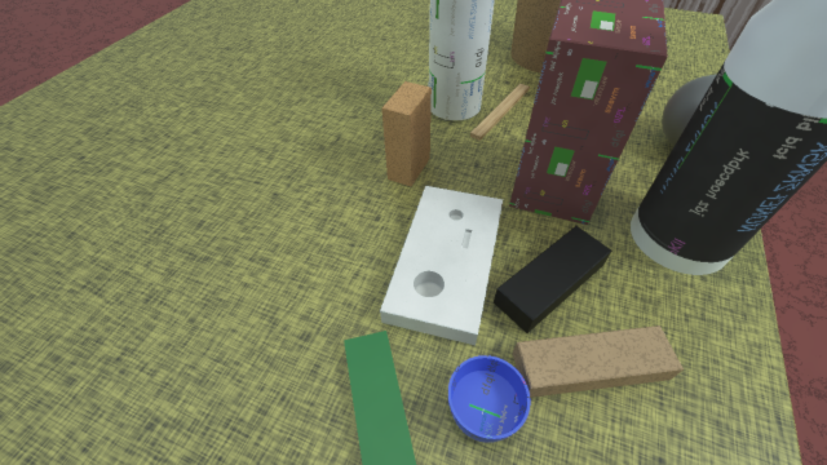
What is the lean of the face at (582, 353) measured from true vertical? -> ~90 deg.
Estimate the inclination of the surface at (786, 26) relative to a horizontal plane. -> ~64 deg.
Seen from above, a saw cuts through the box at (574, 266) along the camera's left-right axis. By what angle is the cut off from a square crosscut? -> ~51 deg.
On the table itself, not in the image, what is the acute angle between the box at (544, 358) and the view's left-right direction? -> ~7 deg.
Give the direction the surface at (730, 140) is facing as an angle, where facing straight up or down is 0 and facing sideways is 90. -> ~90 deg.
